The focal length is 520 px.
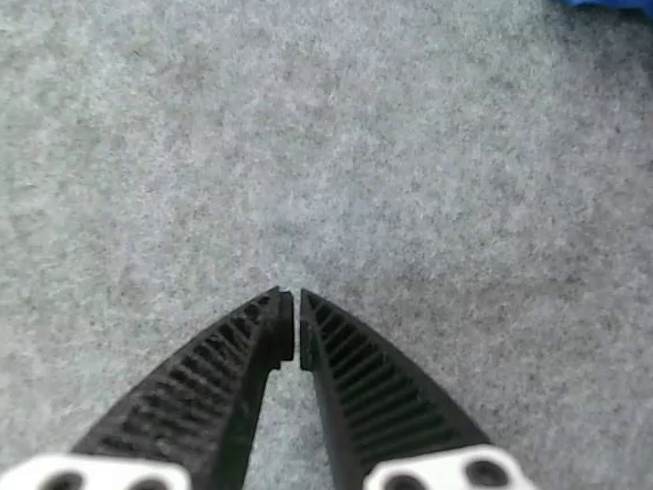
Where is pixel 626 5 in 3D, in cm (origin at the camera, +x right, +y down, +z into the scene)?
(7.1, -5.7, 12.2)

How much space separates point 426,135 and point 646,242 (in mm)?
64

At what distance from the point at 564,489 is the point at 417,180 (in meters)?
0.088

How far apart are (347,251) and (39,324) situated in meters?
0.084

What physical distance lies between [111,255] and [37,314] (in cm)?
2.5

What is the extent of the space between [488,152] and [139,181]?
95mm

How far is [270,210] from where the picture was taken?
140 millimetres

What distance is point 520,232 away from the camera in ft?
0.455

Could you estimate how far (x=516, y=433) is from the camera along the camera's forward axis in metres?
0.136

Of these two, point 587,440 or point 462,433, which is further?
point 587,440

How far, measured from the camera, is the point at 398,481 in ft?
0.230

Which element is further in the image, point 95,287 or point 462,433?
point 95,287

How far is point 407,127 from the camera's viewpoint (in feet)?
0.461

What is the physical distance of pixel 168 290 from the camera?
0.455 feet

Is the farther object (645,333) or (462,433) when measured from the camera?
(645,333)

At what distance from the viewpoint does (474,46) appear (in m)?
0.142

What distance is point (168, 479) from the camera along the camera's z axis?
6.8 centimetres

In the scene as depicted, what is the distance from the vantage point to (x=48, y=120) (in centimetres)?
14.2

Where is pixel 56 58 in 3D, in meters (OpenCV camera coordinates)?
(-0.074, -0.051, 0.143)

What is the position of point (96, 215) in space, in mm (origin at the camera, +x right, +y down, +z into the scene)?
(-62, -8, 140)

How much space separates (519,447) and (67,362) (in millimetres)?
120
